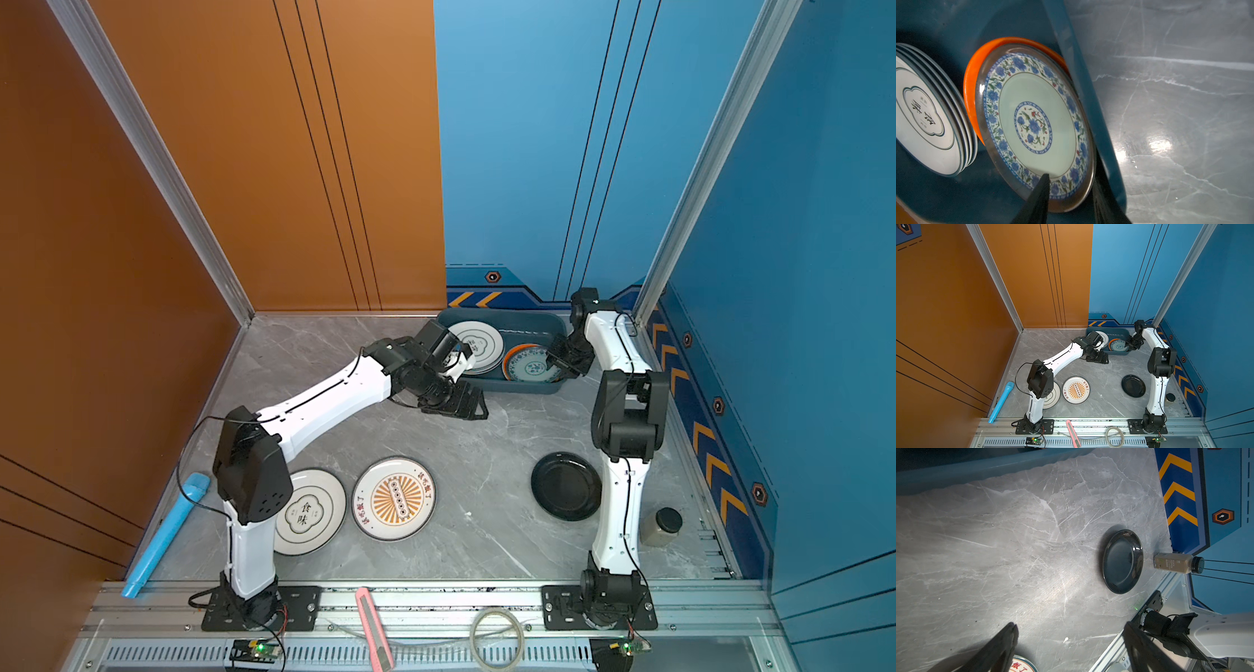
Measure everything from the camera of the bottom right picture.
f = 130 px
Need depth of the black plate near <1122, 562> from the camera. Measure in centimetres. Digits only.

33.2

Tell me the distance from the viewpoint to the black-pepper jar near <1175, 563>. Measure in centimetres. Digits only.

35.8

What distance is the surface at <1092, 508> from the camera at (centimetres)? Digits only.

27.5

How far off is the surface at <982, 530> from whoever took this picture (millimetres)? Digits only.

184

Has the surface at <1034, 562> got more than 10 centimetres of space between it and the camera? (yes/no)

yes

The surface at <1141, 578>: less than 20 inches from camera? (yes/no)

yes

